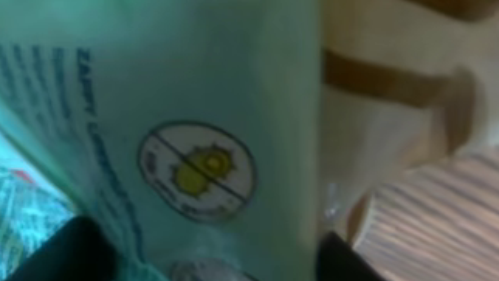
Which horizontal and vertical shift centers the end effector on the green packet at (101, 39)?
0.009 m to the left, then 0.052 m up.
